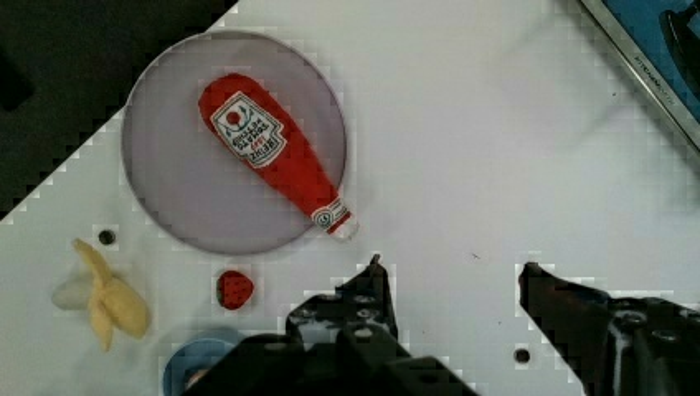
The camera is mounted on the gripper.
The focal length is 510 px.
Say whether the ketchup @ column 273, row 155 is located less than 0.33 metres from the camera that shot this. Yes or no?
No
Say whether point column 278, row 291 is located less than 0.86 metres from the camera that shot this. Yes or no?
Yes
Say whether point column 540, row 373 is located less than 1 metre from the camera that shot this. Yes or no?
Yes
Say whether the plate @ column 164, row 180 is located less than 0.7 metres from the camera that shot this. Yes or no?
Yes
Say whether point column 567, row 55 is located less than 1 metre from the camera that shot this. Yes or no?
Yes
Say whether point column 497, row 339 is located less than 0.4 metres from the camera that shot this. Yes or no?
No
